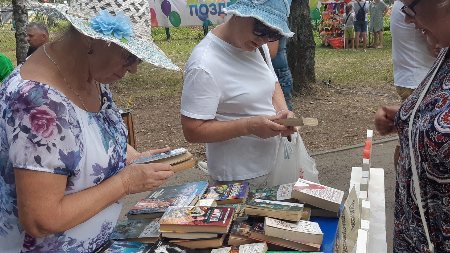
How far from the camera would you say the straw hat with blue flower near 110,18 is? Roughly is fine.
Around 131 cm.
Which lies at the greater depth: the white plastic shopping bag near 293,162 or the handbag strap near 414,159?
The white plastic shopping bag, I'd say.
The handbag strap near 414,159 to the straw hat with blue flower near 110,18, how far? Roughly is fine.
Close to 77 cm.
